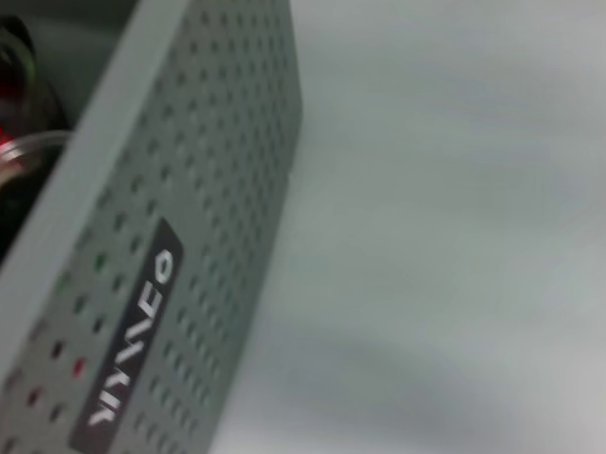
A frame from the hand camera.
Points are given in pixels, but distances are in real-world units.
**I'd like to know the distance between the spot at 41,417 and the spot at 402,312.**
15.9 centimeters

**For the log: distance between the spot at 209,326 and the spot at 451,366?**
9.1 centimeters

**The spot at 41,417 is how far from the camera?**
15.3 centimeters

**Which is at a greater distance from the camera, the spot at 378,85 or the spot at 209,326?**
the spot at 378,85

**How far away does the spot at 418,276 sit from the point where this was shot?**
29.2 centimeters

